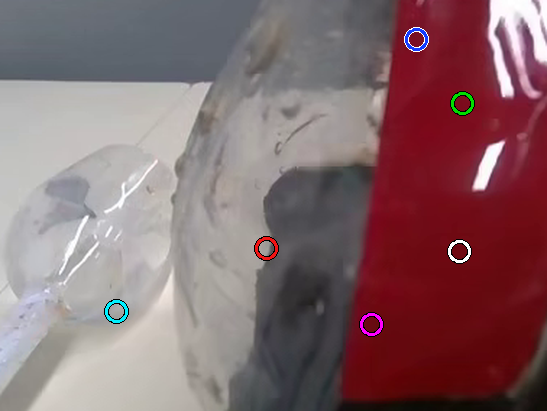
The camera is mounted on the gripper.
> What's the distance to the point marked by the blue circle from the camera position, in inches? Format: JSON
{"result_in": 2.5}
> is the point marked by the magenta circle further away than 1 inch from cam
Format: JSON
{"result": true}
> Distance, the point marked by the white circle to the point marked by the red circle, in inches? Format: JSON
{"result_in": 1.0}
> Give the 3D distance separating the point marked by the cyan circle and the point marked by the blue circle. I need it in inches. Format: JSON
{"result_in": 9.3}
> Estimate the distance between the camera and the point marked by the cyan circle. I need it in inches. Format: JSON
{"result_in": 10.7}
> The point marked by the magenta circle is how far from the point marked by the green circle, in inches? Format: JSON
{"result_in": 1.0}
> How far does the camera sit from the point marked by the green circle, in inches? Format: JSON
{"result_in": 2.4}
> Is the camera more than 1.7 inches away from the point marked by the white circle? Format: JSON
{"result": true}
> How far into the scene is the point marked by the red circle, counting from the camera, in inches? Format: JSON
{"result_in": 2.9}
